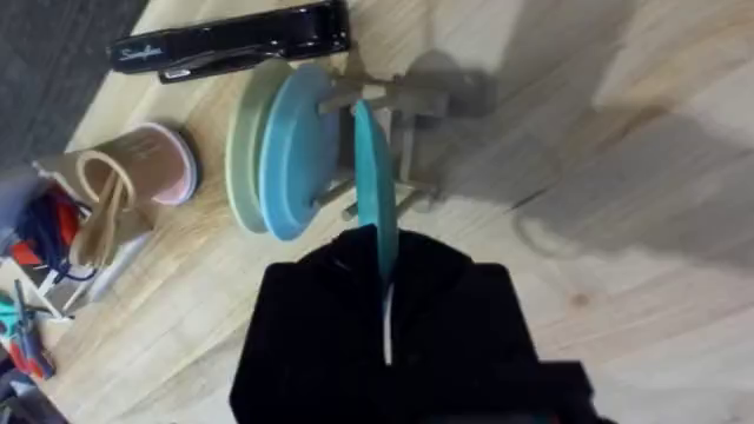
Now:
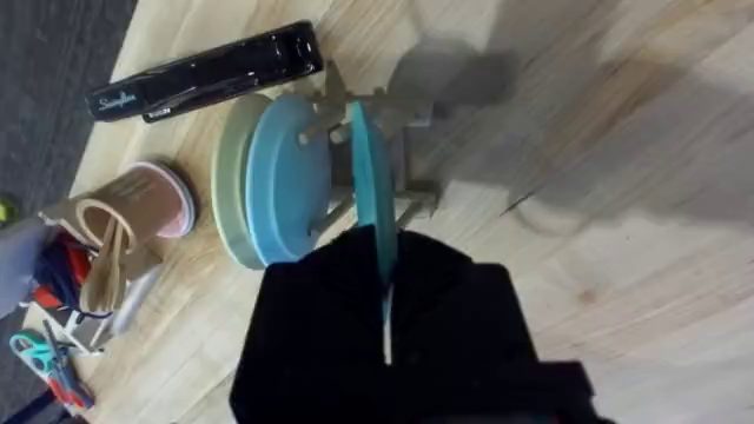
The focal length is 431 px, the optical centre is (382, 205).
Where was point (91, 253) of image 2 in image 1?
[81, 211]
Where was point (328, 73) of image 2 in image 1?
[350, 55]
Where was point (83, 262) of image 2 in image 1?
[72, 218]
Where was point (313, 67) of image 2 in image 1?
[342, 46]
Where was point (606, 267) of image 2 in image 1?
[602, 273]
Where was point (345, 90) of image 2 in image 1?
[365, 72]
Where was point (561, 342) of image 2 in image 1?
[550, 345]
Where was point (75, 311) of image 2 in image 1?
[54, 271]
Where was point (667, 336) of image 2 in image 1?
[653, 346]
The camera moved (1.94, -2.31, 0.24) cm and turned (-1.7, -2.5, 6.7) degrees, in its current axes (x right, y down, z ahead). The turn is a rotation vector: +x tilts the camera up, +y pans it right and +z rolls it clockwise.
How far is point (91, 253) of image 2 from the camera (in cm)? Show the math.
Same point in image 1: (81, 211)
Lens distortion: small
With the camera's turn undone = (81, 211) rotated by (1.7, 2.5, -6.7) degrees = (110, 231)
Shift in y = 231 - 253 = -22 px
Pixels from centre = 231 - 205 = 26 px
Depth = (focal length · move down - pixels from centre · move ahead) / shift = (431 · (-2.31) - 26 · 0.24) / (-22) = (-995.61 - 6.24) / (-22) = -1001.85 / (-22) = 45.5 cm
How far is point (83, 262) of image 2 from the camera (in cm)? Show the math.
Same point in image 1: (72, 218)
Lens distortion: small
With the camera's turn undone = (72, 218) rotated by (1.7, 2.5, -6.7) degrees = (103, 239)
Shift in y = 239 - 262 = -23 px
Pixels from centre = 239 - 205 = 34 px
Depth = (focal length · move down - pixels from centre · move ahead) / shift = (431 · (-2.31) - 34 · 0.24) / (-23) = (-995.61 - 8.16) / (-23) = -1003.77 / (-23) = 43.6 cm
